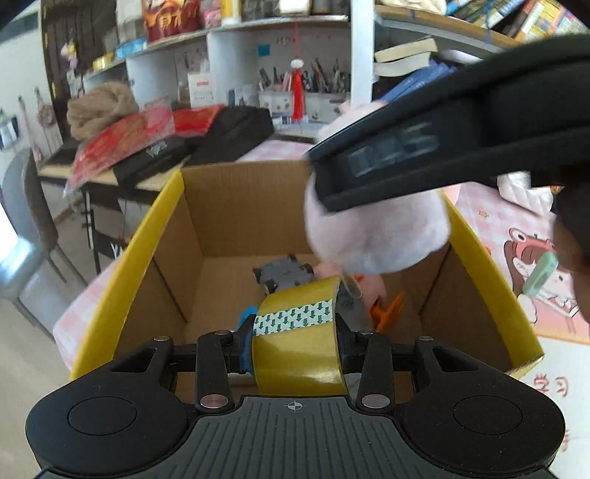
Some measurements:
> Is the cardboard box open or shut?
The cardboard box is open at the top.
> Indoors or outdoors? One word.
Indoors
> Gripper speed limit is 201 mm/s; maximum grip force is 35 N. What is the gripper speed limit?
201 mm/s
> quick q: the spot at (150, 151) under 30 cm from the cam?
No
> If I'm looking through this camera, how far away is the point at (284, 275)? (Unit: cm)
22.9 cm
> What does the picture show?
A black gripper with a roll of yellowish tape at its centre is over an open cardboard box holding small toy-like items, with a cluttered desk and shelves behind.
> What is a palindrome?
A palindrome is a word or phrase that reads the same forwards and backwards.
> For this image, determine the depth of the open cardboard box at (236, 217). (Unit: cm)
27.6 cm
